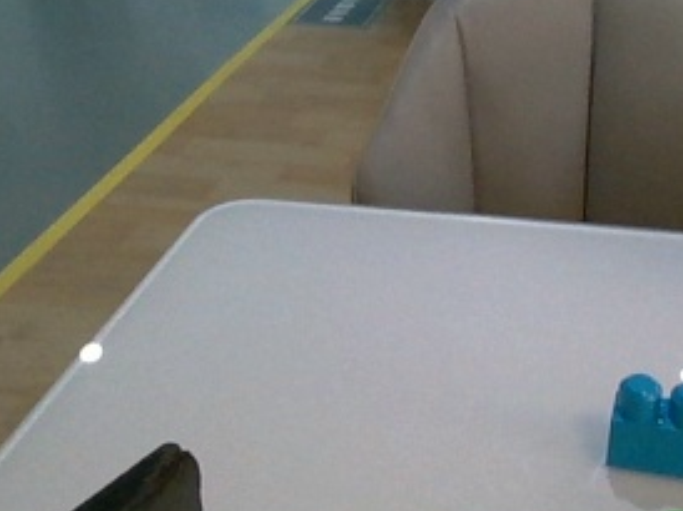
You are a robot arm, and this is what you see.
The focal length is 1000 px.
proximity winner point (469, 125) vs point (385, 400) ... point (385, 400)
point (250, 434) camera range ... 68 centimeters
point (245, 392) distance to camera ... 72 centimeters
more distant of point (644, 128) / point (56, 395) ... point (644, 128)
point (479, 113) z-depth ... 104 centimeters
